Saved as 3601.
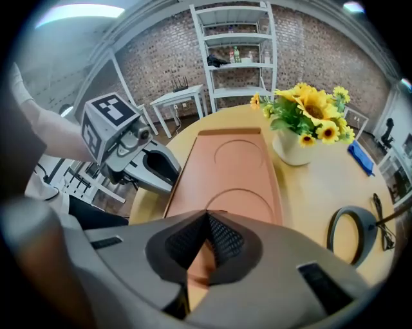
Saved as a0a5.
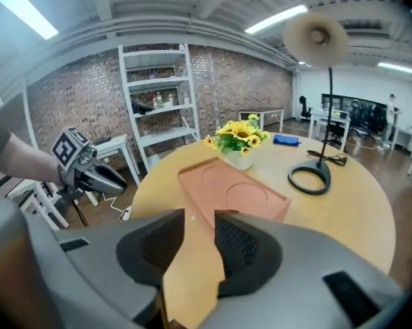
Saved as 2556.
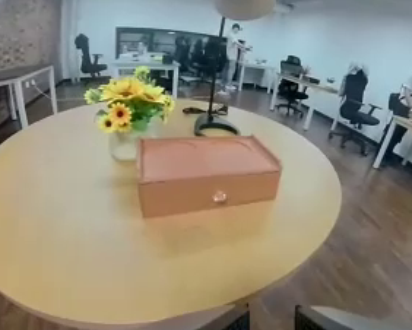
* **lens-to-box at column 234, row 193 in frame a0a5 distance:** 225 millimetres
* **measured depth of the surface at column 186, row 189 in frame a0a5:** 264 millimetres
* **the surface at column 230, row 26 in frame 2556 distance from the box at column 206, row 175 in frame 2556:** 5846 millimetres
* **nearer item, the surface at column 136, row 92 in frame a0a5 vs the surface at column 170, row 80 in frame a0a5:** the surface at column 170, row 80 in frame a0a5
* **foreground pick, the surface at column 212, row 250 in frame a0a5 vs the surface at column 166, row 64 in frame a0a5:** the surface at column 212, row 250 in frame a0a5
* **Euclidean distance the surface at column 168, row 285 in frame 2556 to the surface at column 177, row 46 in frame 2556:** 5931 millimetres
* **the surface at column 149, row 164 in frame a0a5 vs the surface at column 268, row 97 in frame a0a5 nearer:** the surface at column 149, row 164 in frame a0a5
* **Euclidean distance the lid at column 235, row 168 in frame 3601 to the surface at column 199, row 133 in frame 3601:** 116 millimetres
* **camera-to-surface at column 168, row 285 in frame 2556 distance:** 252 millimetres
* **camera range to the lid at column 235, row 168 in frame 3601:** 135 millimetres
